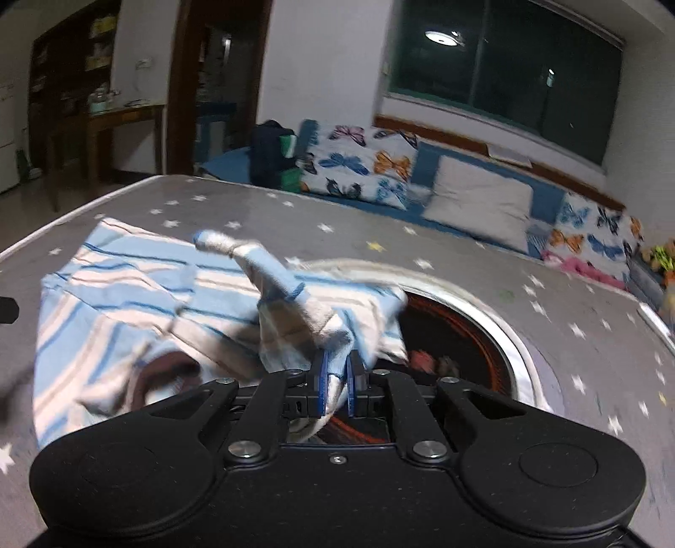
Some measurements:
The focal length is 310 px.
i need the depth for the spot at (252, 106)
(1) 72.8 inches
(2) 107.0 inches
(1) 72.8 inches

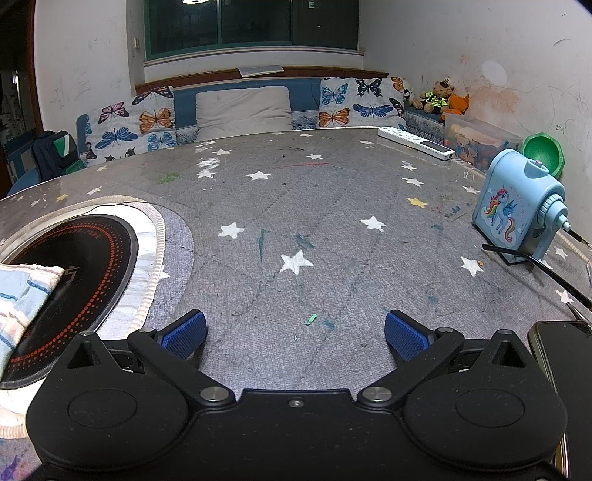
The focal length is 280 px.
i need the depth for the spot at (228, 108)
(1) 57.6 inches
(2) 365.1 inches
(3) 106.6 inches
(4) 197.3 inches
(1) 57.6 inches

